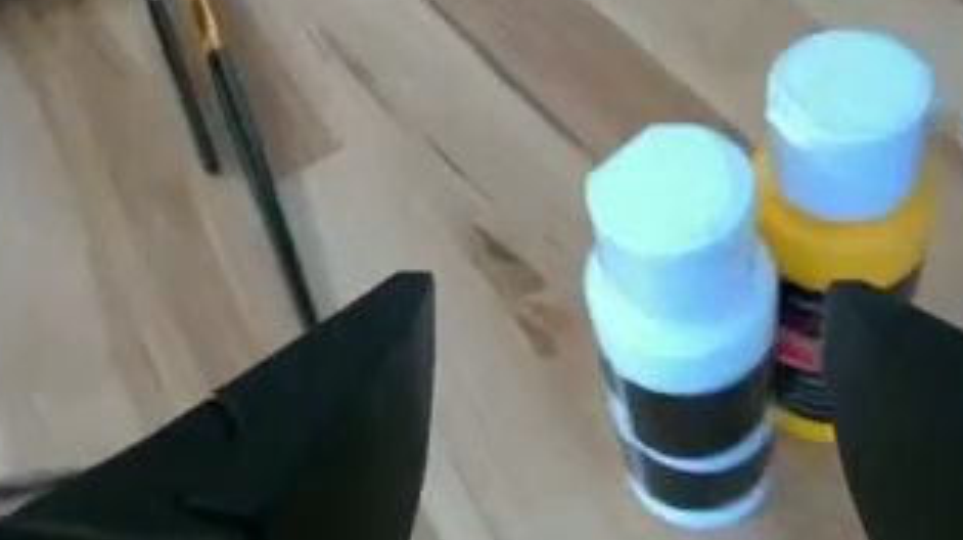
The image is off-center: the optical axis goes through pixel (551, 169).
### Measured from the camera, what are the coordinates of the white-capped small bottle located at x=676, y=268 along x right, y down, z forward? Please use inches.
(0.8, 0.6, 6.1)

